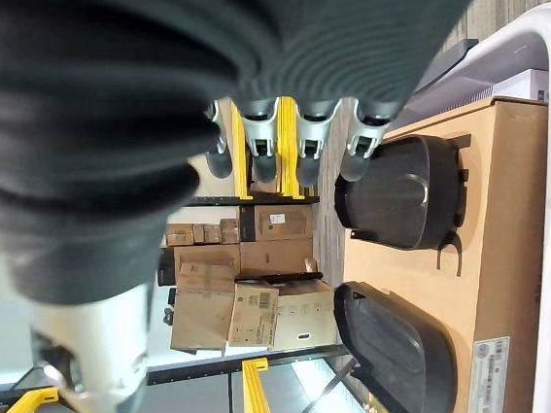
Question: what is distance of point (390, 388) to the camera
Answer: Its depth is about 44cm.

Question: what is distance of point (533, 394) to the camera
Answer: Its depth is about 33cm.

Question: what is distance of point (188, 332) to the camera
Answer: Its depth is about 169cm.

Question: what is distance of point (202, 241) to the camera
Answer: Its depth is about 219cm.

Question: what is distance of point (476, 54) to the camera
Answer: Its depth is about 36cm.

